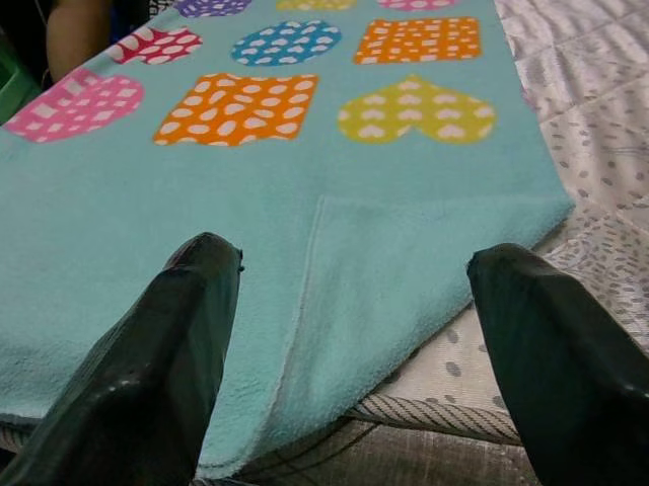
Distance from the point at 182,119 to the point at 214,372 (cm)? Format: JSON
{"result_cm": 35.0}
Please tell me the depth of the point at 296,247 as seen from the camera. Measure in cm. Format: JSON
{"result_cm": 24.5}
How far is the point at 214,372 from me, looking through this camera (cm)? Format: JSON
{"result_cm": 8.2}
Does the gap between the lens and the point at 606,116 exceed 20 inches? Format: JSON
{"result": false}
